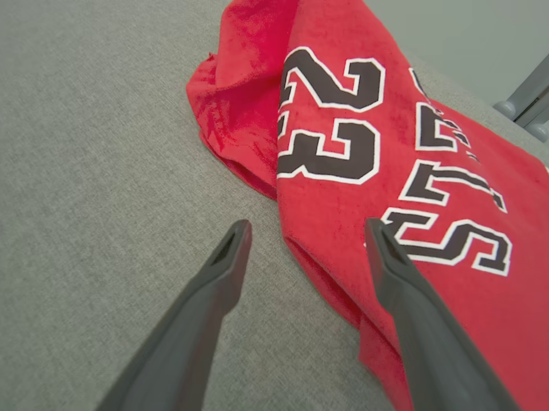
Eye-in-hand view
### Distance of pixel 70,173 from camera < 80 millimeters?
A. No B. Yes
A

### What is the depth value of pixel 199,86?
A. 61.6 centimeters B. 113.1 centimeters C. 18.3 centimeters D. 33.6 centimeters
C

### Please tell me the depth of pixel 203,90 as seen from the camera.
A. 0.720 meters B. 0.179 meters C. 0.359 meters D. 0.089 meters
B

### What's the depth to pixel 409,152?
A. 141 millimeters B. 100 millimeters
A

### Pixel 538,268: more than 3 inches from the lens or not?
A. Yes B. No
A

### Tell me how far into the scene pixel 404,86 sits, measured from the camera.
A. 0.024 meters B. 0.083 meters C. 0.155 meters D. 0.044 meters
C

